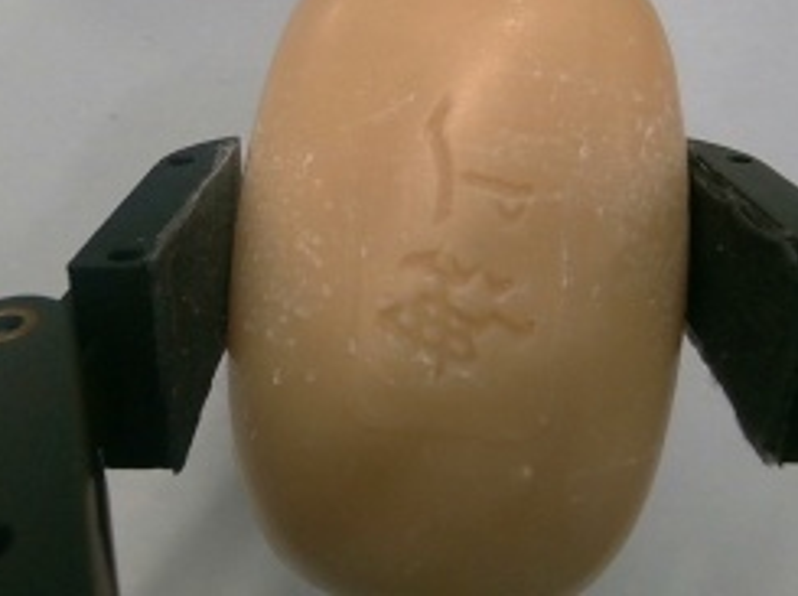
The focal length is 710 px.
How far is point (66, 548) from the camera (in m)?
0.049
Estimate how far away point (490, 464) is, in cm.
7.9
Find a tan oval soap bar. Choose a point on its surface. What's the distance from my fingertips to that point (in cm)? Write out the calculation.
Where the fingertips would meet: pixel (438, 174), depth ≈ 10.8 cm
Tan oval soap bar: pixel (457, 311), depth ≈ 7.9 cm
Forward = object depth − fingertip depth = 7.9 − 10.8 = -2.9 cm
Right of the fingertips ≈ 0.1 cm
Down from the fingertips ≈ 1.6 cm
Straight-line distance = √(forward² + right² + down²) = √((-2.9)² + 0.1² + 1.6²) = 3.3 cm
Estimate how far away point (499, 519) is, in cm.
8.0
